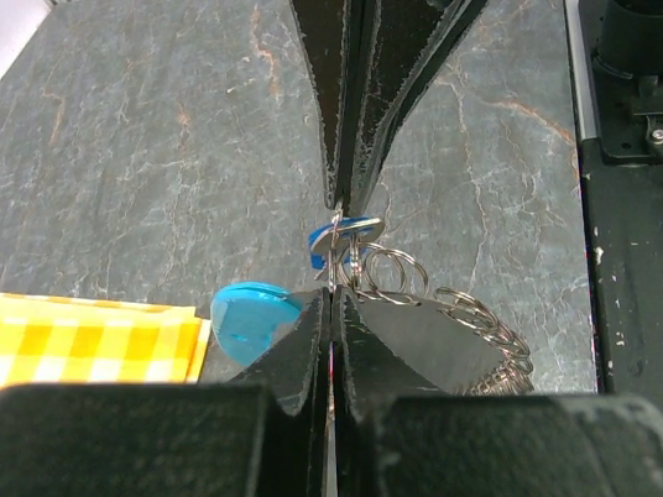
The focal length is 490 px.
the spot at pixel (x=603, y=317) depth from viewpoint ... 289 mm
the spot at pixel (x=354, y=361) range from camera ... 91 mm
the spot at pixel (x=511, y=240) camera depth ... 331 mm
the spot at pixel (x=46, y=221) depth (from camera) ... 473 mm
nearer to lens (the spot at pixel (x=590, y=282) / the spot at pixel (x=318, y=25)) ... the spot at pixel (x=318, y=25)
